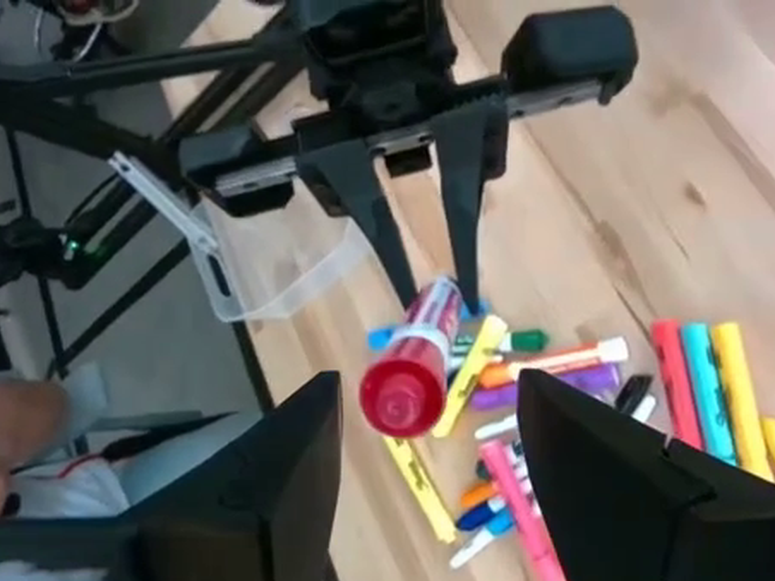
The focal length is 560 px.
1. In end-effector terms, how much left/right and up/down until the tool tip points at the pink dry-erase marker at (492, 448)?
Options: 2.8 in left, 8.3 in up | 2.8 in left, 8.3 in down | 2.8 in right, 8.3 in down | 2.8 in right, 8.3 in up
2.8 in right, 8.3 in down
